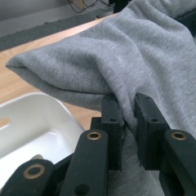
> How far back from the lens is the surface at <105, 91> in cm?
10.5 cm.
> How far back from the lens is the knit near <163, 69> in cm?
12.9 cm.
> How far back from the lens is the surface at <130, 104> in cm?
9.7 cm.
> How far back from the lens is the surface at <74, 184> in cm?
4.9 cm.
> How far back from the lens is the surface at <116, 175> in cm?
9.0 cm.
> How far back from the lens is the surface at <195, 62> in cm?
14.4 cm.
